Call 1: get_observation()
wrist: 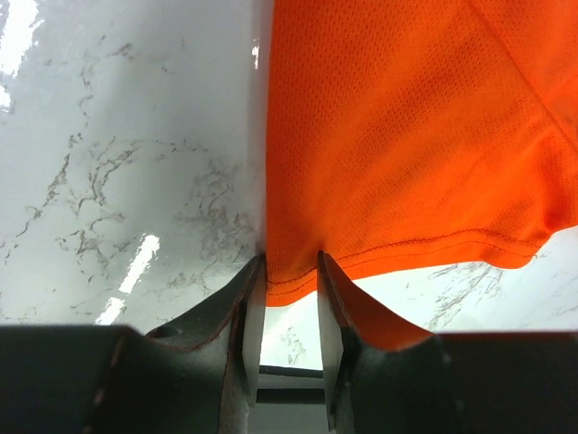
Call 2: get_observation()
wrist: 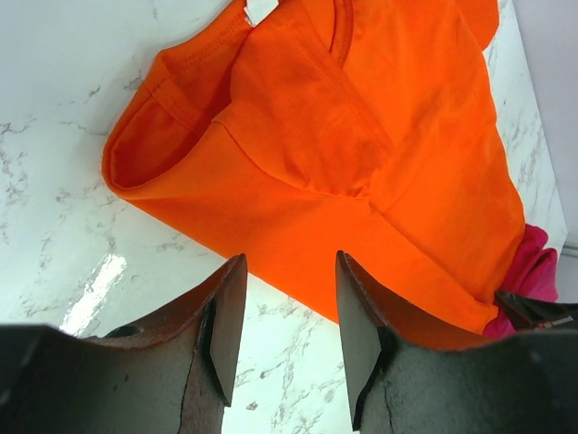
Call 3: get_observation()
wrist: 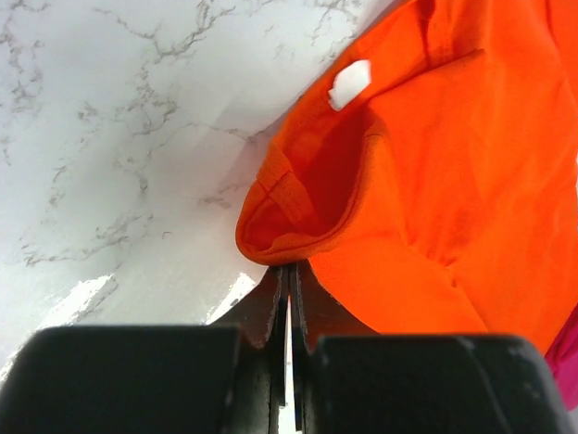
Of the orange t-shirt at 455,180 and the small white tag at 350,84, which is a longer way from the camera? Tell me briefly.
Probably the orange t-shirt.

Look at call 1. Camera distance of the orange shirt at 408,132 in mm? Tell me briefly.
Depth: 130 mm.

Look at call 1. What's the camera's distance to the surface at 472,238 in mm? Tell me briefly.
Close to 185 mm.

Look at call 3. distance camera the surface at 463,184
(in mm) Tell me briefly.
250 mm.

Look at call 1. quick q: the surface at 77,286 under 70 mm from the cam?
no

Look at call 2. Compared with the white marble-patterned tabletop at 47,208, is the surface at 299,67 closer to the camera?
no

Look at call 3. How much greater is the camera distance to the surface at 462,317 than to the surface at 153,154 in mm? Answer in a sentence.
Depth difference is 148 mm.

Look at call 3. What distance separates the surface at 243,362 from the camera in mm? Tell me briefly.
Roughly 39 mm.

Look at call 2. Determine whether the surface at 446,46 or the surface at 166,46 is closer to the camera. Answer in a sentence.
The surface at 166,46 is closer.

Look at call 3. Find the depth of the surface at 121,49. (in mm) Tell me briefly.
135 mm from the camera.

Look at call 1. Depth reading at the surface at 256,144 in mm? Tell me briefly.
Somewhere near 117 mm.

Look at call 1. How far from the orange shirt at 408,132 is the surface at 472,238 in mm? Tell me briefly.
Roughly 86 mm.

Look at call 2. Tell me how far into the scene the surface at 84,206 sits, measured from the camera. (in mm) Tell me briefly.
Maybe 187 mm.

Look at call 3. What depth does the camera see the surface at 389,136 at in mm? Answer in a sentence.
The depth is 197 mm.

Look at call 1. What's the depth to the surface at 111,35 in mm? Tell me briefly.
Around 87 mm.

